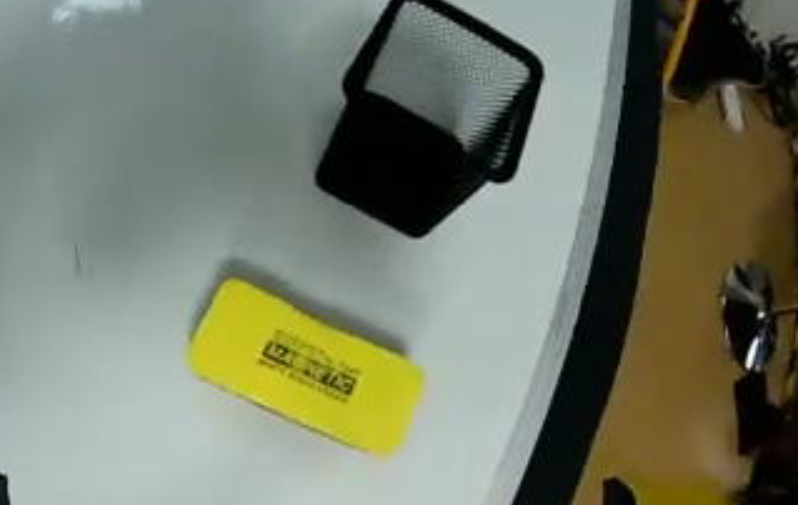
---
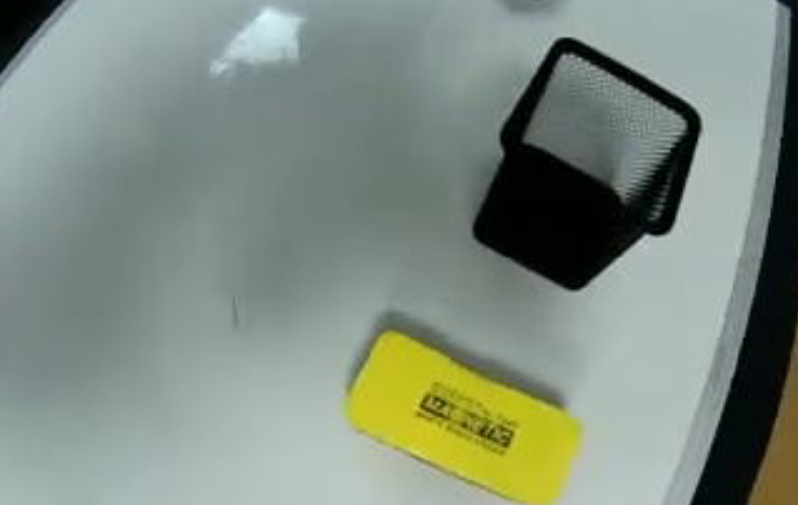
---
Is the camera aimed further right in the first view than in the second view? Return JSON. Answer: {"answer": "yes"}
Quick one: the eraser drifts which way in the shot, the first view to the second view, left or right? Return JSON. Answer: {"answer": "right"}
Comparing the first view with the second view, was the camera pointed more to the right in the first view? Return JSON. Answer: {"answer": "yes"}
